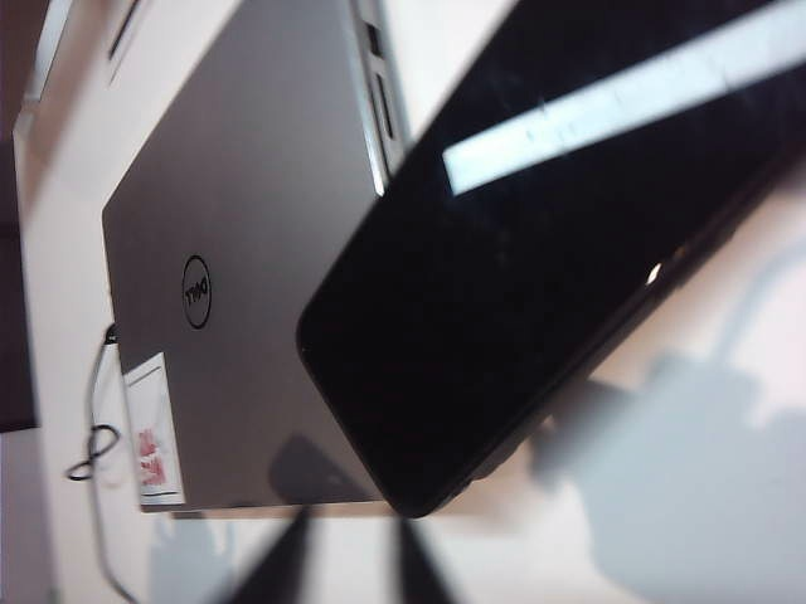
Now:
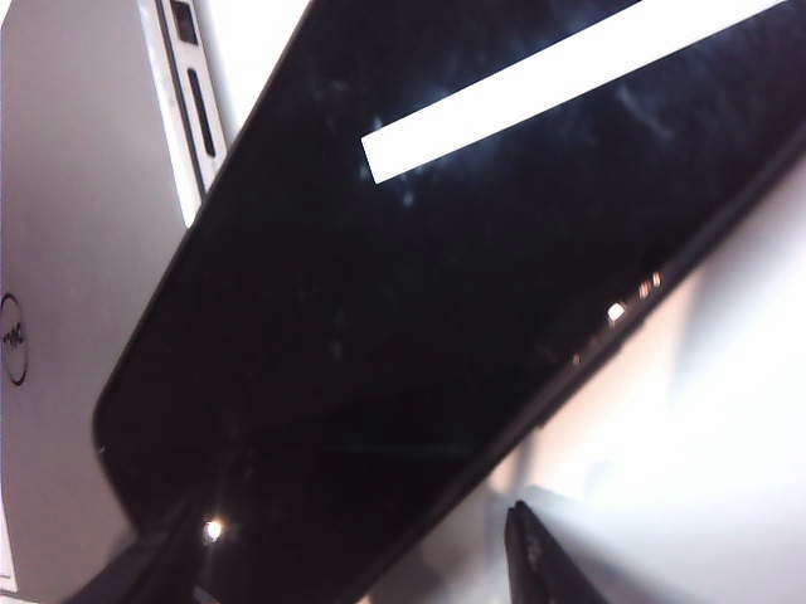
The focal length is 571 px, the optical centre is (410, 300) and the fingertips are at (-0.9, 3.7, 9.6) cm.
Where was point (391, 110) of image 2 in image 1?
[551, 90]
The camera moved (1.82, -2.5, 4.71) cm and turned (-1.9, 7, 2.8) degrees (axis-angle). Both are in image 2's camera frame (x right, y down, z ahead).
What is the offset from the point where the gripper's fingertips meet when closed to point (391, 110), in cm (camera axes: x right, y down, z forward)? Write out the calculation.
Same point in image 1: (551, 90)
Lens distortion: small
With the camera's turn undone = (551, 90) rotated by (1.9, -7, -2.8) degrees = (469, 68)
Shift in x = 469 - 391 = 78 px
Pixels from centre = 469 - 410 = 59 px
Depth = (focal length · move right - pixels from centre · move ahead) / shift = (571 · 1.82 - 59 · 4.71) / 78 = (1039.22 - 277.89) / 78 = 761.33 / 78 = 9.8 cm
Right of the camera = (x - centre x) · depth / focal length = (391 - 410) · 9.8 / 571 = -0.3 cm
Down from the camera = (y - centre y) · depth / focal length = (110 - 300) · 9.8 / 571 = -3.3 cm
From the fingertips = (right, down, depth) - fingertips = (-0.3, -3.3, 9.8) - (-0.9, 3.7, 9.6) = (0.6, -7.0, 0.2) cm
Is that point where the fingertips would close? no
